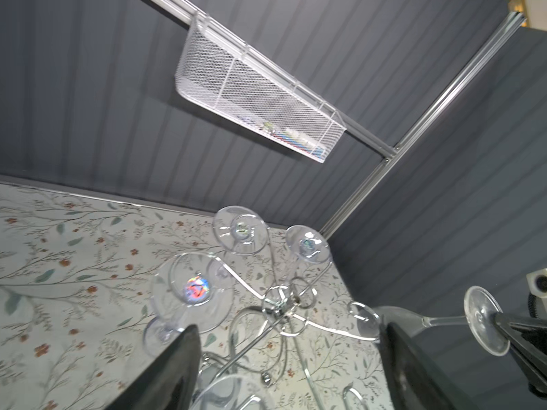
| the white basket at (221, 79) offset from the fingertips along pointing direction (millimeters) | 414 |
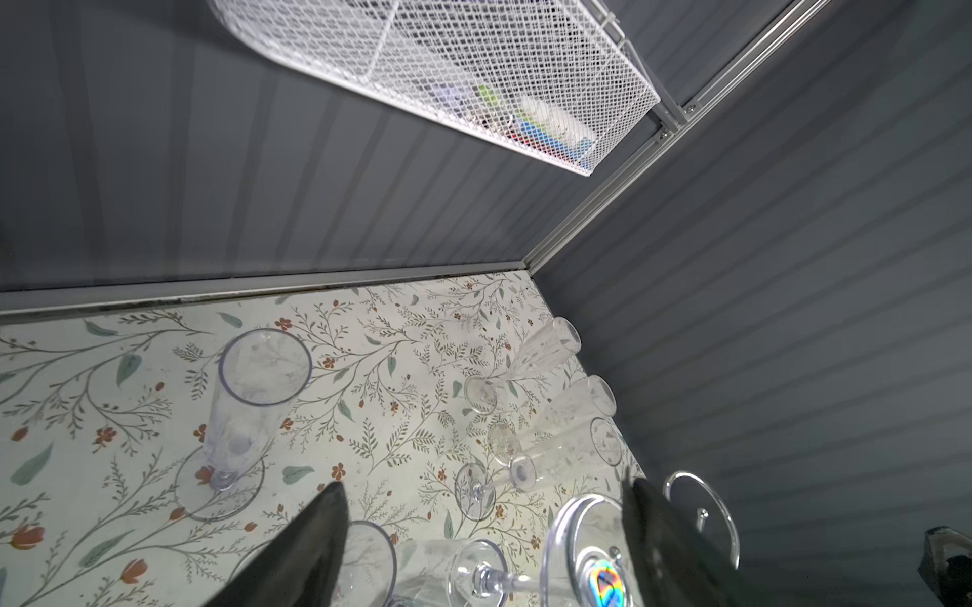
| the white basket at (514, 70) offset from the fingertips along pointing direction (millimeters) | 259 |
